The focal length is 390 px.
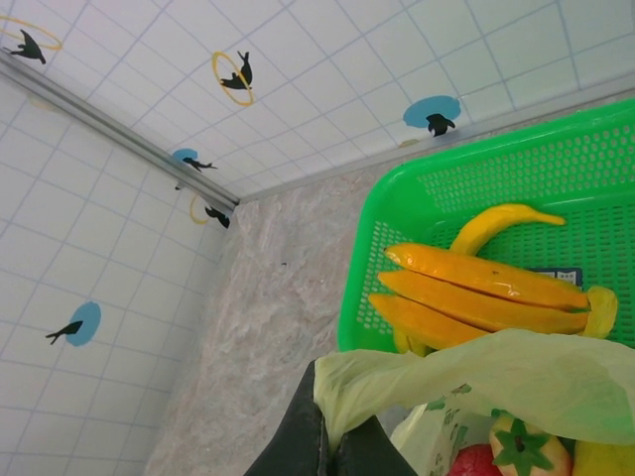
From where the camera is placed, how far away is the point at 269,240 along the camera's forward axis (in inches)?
30.87

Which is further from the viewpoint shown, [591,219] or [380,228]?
[380,228]

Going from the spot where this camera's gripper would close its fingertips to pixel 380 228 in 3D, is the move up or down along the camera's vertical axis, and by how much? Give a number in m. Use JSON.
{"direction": "up", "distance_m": 0.047}

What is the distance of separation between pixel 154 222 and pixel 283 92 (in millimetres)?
437

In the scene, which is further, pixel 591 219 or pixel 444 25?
pixel 444 25

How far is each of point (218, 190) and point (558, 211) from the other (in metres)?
0.749

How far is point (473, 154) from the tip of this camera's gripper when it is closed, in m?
0.379

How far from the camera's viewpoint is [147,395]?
799mm

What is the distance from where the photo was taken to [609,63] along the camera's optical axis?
455mm

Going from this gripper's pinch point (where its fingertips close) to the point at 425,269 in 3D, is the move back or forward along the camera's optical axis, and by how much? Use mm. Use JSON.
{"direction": "forward", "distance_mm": 313}

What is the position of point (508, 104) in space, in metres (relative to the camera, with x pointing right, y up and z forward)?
(0.264, 0.189, 0.542)

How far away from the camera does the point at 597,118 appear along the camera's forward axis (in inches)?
13.38

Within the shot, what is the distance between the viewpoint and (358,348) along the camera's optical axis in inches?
16.68

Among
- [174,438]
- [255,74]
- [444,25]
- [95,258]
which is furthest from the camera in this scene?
[95,258]

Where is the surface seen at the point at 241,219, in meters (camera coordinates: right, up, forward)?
(-0.184, 0.044, 0.900)

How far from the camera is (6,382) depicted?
0.639 meters

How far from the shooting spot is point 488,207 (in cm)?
47.1

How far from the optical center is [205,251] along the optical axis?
0.943 meters

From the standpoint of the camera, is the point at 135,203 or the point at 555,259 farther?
the point at 135,203

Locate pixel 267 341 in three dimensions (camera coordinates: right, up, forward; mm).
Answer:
(-91, -174, 653)

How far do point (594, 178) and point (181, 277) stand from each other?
79.3cm

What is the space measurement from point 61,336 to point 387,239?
0.624 meters

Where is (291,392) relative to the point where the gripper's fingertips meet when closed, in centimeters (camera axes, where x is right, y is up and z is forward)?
(-4.6, -19.1, 47.5)

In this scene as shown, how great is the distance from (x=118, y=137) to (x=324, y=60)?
489 millimetres

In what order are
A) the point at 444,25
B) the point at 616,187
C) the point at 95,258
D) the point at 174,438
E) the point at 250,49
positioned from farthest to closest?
the point at 95,258 → the point at 174,438 → the point at 250,49 → the point at 444,25 → the point at 616,187

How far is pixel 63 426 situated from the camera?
0.687 metres

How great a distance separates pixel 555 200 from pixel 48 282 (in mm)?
811
